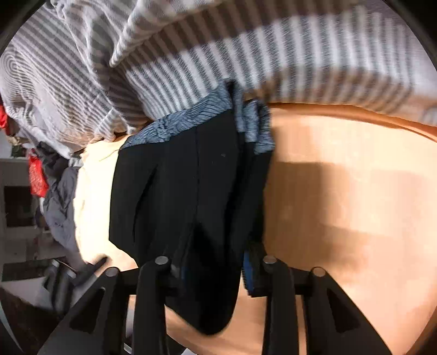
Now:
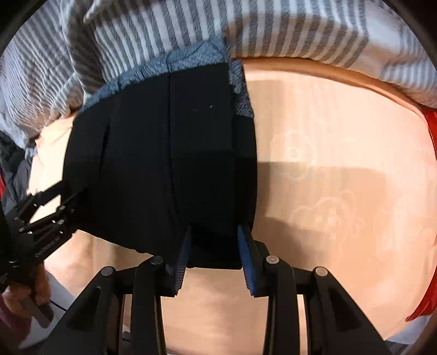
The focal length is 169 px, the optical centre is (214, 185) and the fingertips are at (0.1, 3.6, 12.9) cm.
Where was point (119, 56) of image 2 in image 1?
[158, 99]
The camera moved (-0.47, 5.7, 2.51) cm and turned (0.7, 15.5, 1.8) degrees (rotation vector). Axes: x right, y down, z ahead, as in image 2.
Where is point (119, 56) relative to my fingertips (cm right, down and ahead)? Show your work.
In image 1: (158, 99)
Lens distortion: too large to triangulate
Depth by eye ≈ 14.2 cm
Right of the camera ≈ -12.2 cm
Down from the camera ≈ -16.5 cm
From the fingertips = (right, down, depth) - fingertips = (-12.2, -16.5, 14.2) - (0.1, 3.6, 12.9) = (-12.3, -20.1, 1.3) cm
Between the fingers? no
